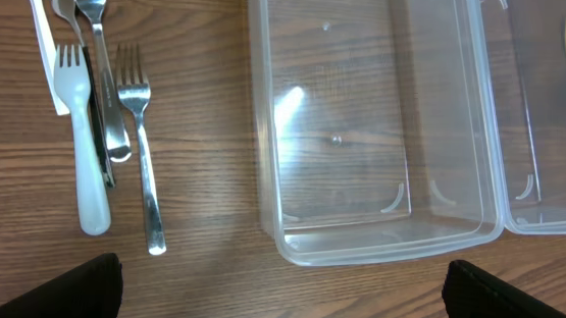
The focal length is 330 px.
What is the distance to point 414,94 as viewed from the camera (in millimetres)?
366

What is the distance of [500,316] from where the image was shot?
72 millimetres

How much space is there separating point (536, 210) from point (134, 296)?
435 millimetres

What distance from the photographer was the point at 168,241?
0.28 meters

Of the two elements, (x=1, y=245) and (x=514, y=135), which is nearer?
(x=1, y=245)

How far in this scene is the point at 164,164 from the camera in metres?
0.29

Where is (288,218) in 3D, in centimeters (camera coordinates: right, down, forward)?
(0.5, 5.5, 31.0)

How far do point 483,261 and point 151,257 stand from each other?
34.7 cm

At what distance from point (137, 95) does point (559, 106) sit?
509mm

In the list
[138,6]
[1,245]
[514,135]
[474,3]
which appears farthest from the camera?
[514,135]

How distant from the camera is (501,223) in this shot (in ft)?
0.83

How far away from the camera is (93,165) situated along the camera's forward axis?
0.870ft

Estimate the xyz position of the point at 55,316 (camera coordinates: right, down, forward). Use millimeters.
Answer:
(-48, 33, 69)

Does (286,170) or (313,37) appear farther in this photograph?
(313,37)

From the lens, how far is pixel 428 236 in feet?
0.84

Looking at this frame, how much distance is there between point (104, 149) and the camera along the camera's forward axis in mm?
270

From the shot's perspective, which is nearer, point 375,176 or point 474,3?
point 474,3

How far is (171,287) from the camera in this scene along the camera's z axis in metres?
0.28

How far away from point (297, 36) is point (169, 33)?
12.3cm

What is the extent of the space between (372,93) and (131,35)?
242mm

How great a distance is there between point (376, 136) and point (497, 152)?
0.11 metres

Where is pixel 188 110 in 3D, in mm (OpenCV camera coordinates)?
(-85, -44, 296)

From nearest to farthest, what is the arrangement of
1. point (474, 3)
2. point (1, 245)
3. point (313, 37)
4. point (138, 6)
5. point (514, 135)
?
1. point (1, 245)
2. point (474, 3)
3. point (138, 6)
4. point (313, 37)
5. point (514, 135)
